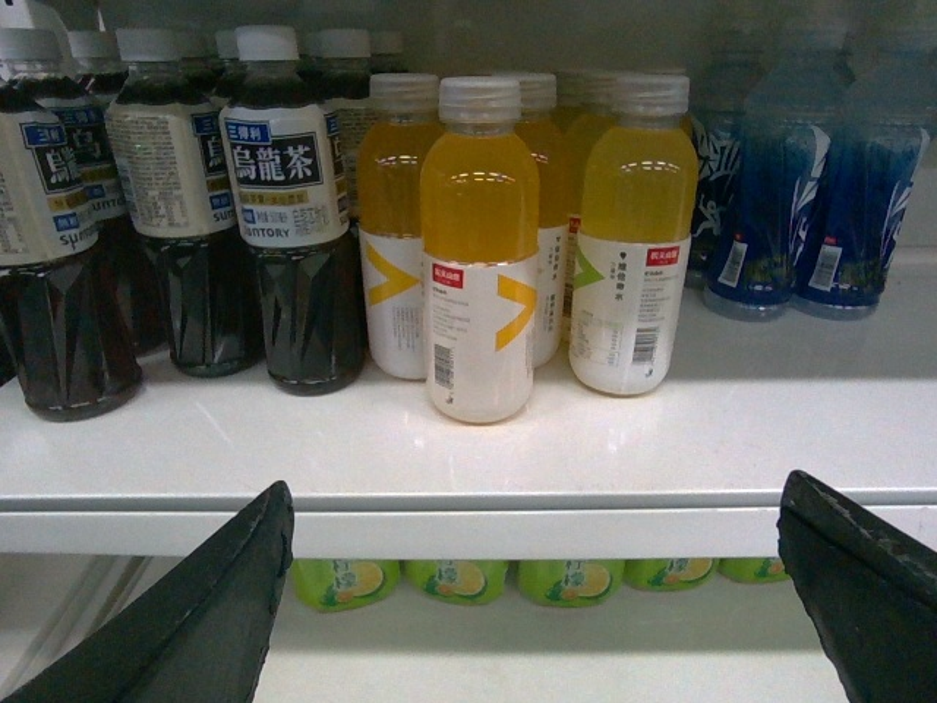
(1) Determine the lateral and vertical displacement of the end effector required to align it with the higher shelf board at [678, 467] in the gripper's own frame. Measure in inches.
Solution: Right 3.8 in and down 5.5 in.
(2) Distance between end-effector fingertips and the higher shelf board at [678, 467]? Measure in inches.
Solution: 9.6 in.
